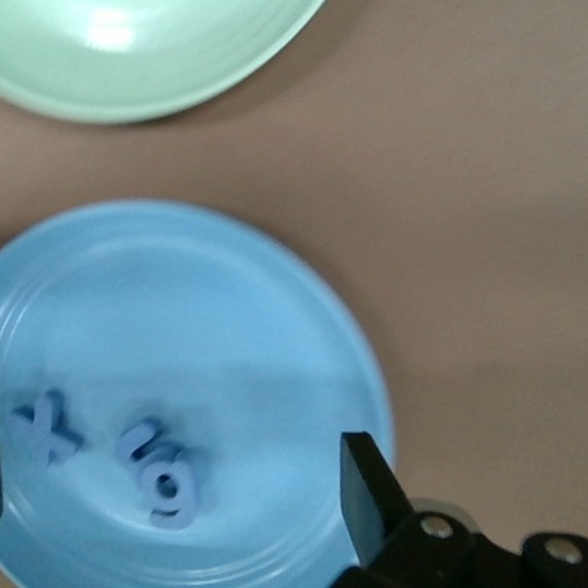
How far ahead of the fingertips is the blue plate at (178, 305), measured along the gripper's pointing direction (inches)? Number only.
3.6
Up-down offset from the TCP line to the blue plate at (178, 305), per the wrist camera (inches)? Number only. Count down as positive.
-0.7
